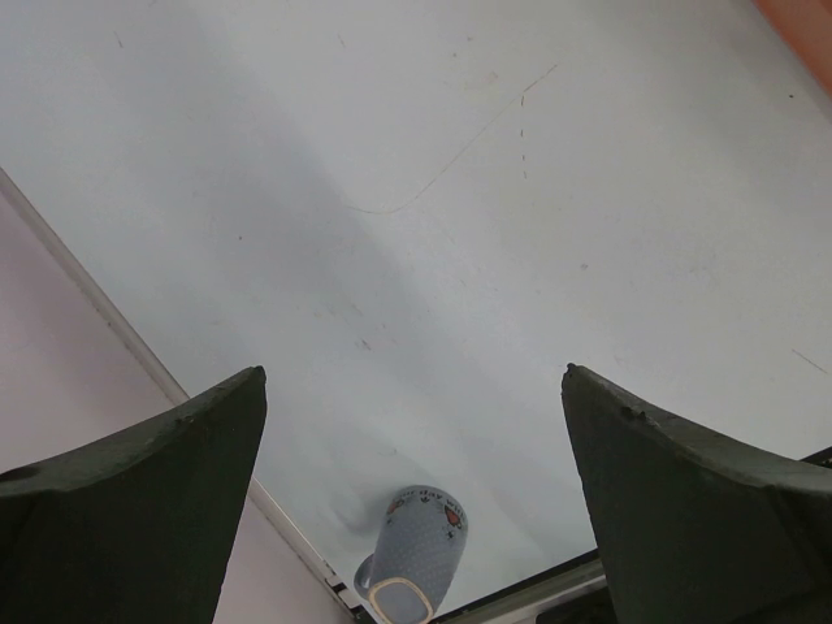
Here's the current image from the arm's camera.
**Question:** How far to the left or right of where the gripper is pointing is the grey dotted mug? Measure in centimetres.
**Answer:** left 0.8 centimeters

